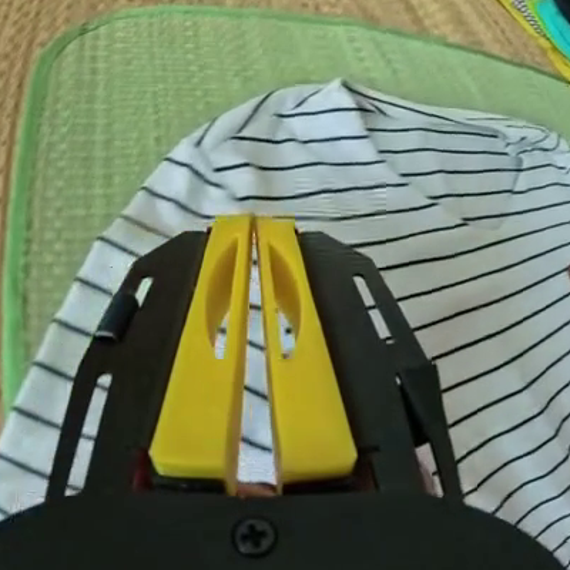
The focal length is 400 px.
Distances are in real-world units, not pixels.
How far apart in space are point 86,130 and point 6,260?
0.104 m

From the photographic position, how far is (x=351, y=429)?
0.072 meters

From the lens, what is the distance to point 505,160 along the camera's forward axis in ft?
1.206

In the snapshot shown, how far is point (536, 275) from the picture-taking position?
0.327 meters

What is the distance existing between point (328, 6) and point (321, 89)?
0.529 ft

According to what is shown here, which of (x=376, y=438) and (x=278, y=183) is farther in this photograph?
(x=278, y=183)

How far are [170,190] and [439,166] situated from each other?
0.234 meters

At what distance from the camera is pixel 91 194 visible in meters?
0.224

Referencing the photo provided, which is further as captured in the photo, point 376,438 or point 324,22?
point 324,22

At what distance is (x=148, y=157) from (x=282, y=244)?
17.8 cm

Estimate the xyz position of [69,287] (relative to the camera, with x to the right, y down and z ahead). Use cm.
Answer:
(-11.9, 0.3, 20.2)

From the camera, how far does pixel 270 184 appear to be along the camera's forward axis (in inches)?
10.17

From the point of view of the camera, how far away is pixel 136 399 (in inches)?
2.82

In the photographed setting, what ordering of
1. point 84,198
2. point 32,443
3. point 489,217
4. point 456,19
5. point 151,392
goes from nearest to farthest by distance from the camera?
point 151,392 → point 32,443 → point 84,198 → point 489,217 → point 456,19

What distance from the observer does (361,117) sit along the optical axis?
31.1cm

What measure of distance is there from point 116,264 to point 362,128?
0.220 metres

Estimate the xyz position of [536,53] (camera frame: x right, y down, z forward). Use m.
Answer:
(0.462, -0.397, 0.561)

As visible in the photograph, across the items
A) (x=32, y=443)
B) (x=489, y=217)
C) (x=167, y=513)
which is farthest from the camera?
(x=489, y=217)

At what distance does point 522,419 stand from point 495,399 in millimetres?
32

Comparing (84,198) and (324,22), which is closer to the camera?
(84,198)

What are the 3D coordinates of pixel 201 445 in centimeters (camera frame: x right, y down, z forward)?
(-1.4, 2.8, 6.7)

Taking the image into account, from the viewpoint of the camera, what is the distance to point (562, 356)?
305 millimetres

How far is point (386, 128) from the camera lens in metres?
0.323
